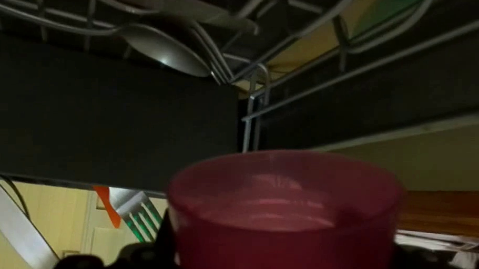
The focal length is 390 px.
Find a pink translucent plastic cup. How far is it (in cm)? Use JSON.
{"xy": [283, 213], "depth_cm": 17.6}
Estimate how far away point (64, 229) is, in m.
2.668
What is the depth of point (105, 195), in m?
0.320
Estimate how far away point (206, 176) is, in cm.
17.2
